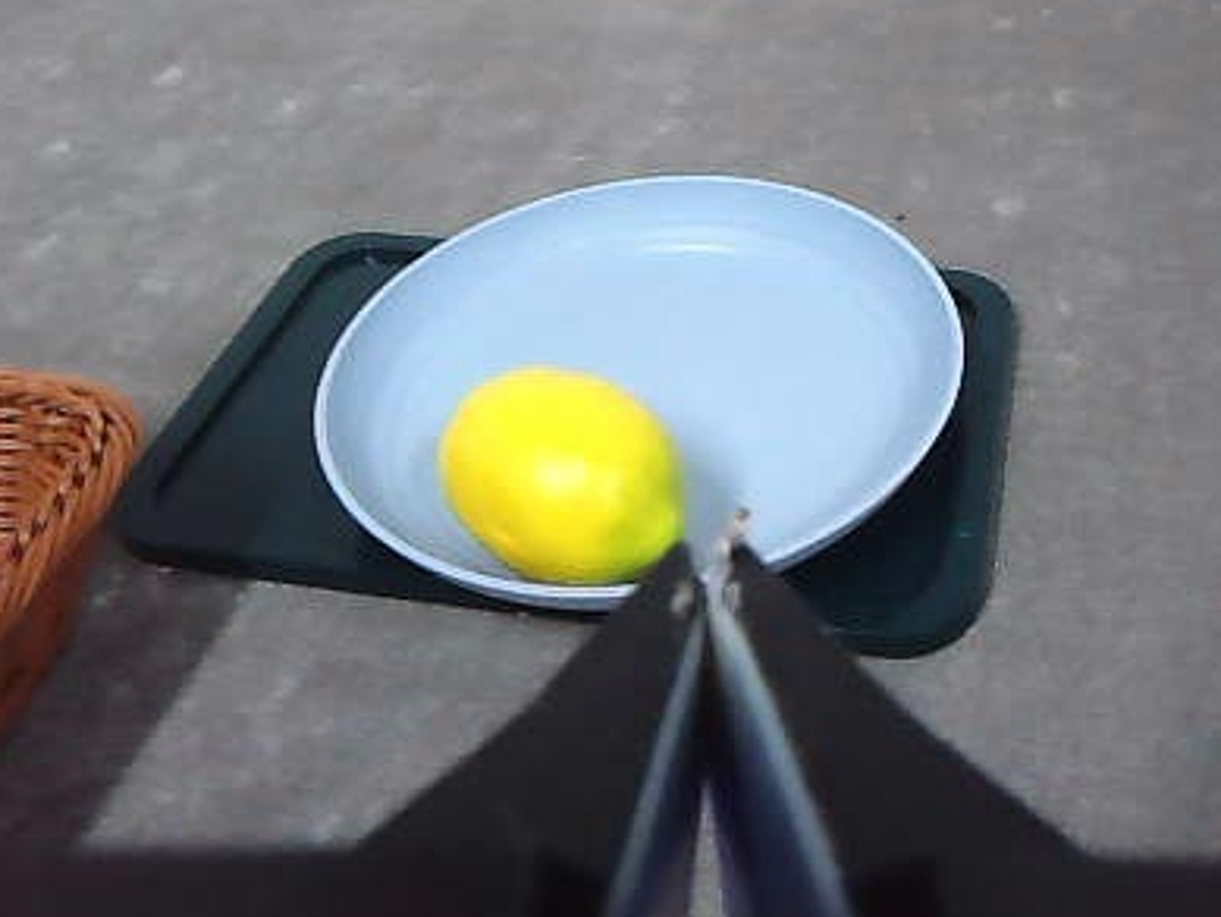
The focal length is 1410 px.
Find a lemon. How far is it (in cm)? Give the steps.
Location: (563, 469)
Edge pixels: (441, 475), (679, 475)
Span in the image = 679 - 441 = 238 px
Real span ≈ 6.5 cm
Depth = focal length * real span / span in the image = 1410 * 6.5 / 238 = 38.5 cm
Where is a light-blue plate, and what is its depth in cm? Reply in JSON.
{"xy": [770, 318], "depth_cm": 47.8}
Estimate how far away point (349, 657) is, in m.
0.396
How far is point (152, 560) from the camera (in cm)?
43.1
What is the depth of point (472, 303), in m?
0.487
